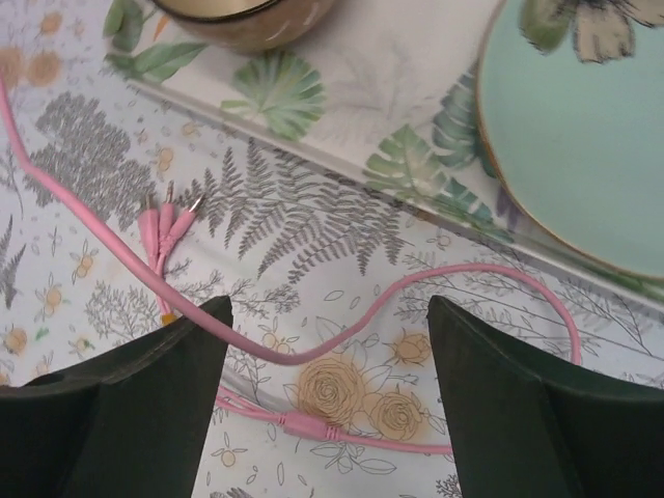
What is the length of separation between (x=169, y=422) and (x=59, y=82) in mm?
334

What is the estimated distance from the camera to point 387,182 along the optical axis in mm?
236

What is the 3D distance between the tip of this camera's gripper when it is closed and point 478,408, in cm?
6.6

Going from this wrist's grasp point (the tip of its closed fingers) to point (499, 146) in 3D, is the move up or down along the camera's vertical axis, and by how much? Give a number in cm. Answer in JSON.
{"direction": "up", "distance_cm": 7.4}

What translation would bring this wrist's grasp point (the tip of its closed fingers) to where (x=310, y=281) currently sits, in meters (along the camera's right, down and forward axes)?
(-0.012, -0.002, 0.103)

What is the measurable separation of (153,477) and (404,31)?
26.0 centimetres

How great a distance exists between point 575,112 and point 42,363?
37.9 centimetres

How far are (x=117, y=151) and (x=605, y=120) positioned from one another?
31.2 centimetres

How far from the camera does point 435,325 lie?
5.49 inches

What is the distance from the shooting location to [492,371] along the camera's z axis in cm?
9.0

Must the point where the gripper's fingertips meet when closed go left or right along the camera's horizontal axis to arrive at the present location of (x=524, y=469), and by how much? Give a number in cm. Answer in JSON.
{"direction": "right", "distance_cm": 3.7}

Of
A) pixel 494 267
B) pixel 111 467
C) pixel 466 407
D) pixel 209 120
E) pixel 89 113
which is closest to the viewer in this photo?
pixel 111 467

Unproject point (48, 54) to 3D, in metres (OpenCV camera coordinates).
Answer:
(-0.228, -0.160, 0.323)

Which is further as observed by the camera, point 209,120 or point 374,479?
point 209,120

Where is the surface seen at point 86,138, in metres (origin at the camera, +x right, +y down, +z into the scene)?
(-0.186, -0.087, 0.305)

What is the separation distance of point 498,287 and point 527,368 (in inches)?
6.17

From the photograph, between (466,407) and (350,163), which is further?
(350,163)

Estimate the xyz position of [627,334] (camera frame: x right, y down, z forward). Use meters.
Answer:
(0.155, 0.043, 0.211)

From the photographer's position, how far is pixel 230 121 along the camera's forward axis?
0.272m

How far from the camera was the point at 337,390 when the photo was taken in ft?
0.791

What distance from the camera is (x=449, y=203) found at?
0.767 ft

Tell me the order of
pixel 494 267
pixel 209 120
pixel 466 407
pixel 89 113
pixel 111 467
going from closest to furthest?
pixel 111 467, pixel 466 407, pixel 494 267, pixel 209 120, pixel 89 113

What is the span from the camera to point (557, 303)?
0.716 feet

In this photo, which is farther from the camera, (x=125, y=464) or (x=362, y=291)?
(x=362, y=291)

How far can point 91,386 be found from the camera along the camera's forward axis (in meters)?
0.068

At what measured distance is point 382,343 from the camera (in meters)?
0.239

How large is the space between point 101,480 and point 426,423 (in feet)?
0.630
